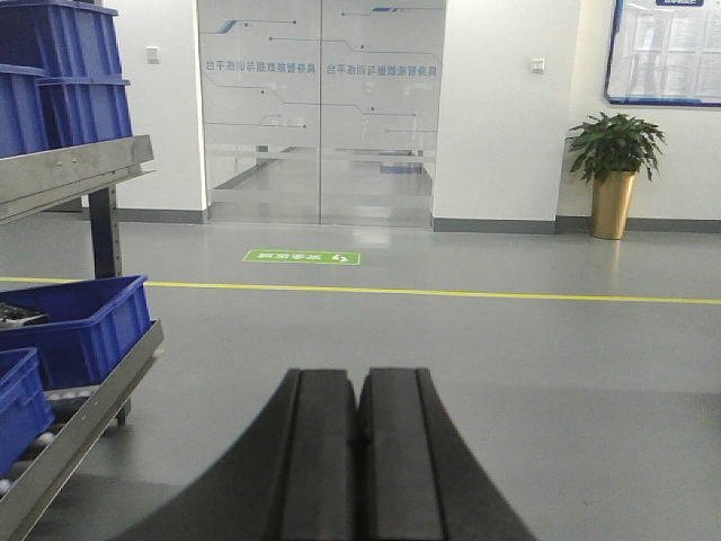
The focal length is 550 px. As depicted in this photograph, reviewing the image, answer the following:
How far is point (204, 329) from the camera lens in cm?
240.9

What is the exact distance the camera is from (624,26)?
161.79 inches

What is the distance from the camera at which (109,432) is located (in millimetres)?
1678

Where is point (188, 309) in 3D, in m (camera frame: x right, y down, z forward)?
(-0.777, 0.294, 2.642)

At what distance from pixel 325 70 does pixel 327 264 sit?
1.566 m

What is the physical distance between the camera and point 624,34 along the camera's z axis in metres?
4.122

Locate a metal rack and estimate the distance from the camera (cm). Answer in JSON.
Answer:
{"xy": [69, 175], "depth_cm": 108.8}

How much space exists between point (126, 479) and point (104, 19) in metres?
1.170

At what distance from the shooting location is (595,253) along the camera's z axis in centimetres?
374.2

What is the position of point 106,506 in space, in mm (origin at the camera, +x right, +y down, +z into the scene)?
(-608, 640, 1378)

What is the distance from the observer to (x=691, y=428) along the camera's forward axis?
1.763 meters

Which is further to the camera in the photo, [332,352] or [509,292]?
[509,292]

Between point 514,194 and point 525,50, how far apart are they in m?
1.022

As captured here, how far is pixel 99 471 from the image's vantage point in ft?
4.946

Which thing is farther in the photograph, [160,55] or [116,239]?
[160,55]

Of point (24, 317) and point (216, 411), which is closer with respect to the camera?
point (24, 317)

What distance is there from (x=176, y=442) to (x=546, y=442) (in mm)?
1099

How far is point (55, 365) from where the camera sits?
4.130ft
